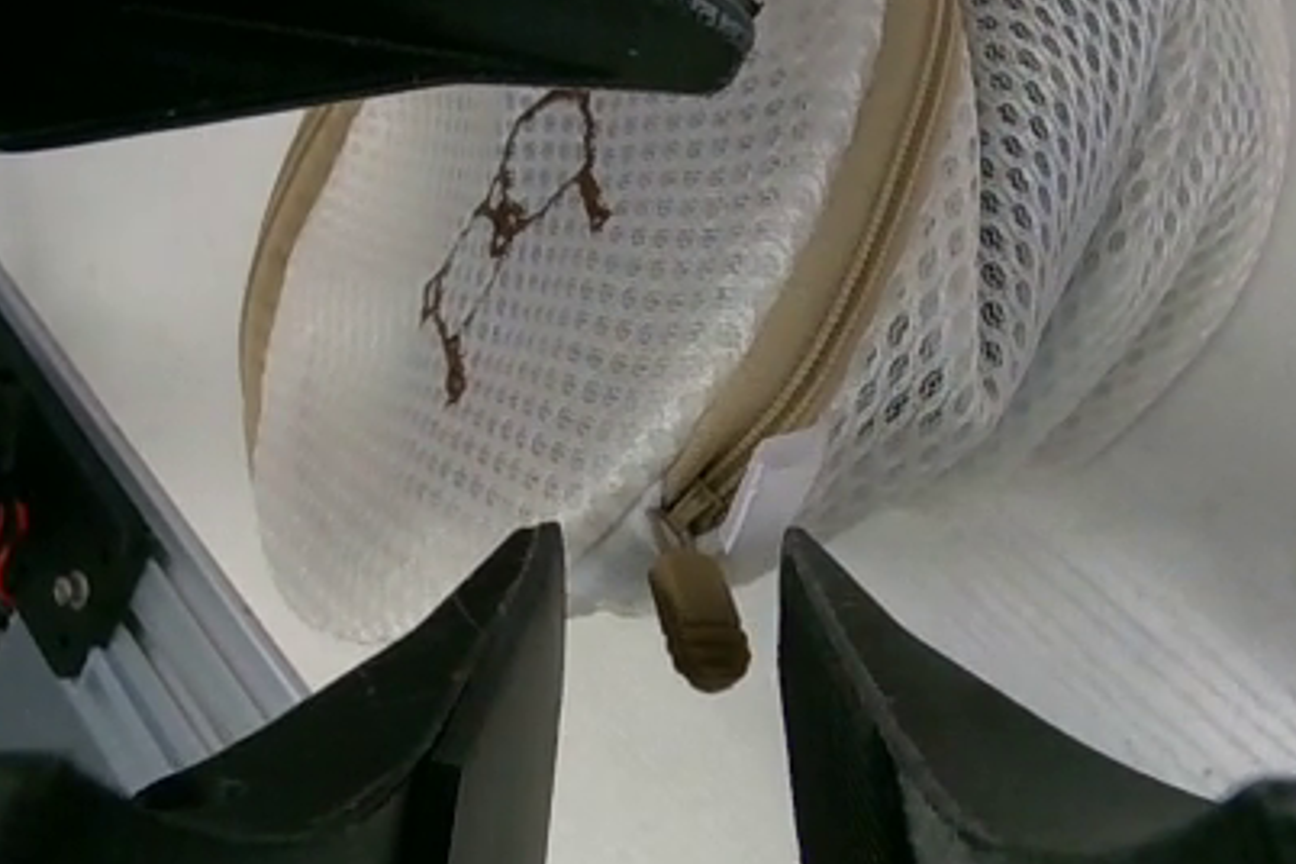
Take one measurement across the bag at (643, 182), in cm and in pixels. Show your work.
Physical size ≈ 19.3 cm
Edges: (299, 133), (1247, 269)
Size in pixels = √((1247 − 299)² + (269 − 133)²) = 958 px
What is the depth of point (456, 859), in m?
0.079
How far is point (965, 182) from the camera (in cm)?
16.1
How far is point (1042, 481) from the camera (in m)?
0.264
